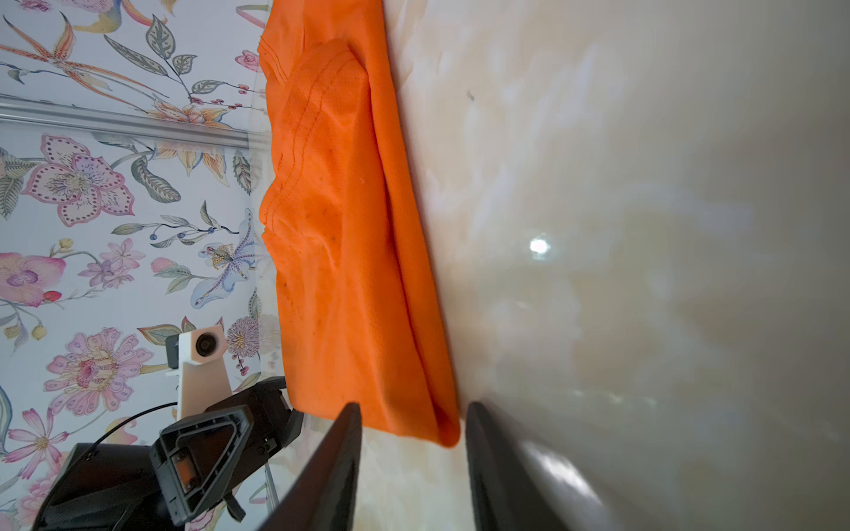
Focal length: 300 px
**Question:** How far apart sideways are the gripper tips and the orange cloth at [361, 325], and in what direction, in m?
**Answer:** 0.023m to the left, approximately.

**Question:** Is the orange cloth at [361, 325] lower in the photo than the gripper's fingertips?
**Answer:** No.

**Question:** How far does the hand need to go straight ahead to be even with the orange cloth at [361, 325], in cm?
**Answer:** 3.3cm forward.

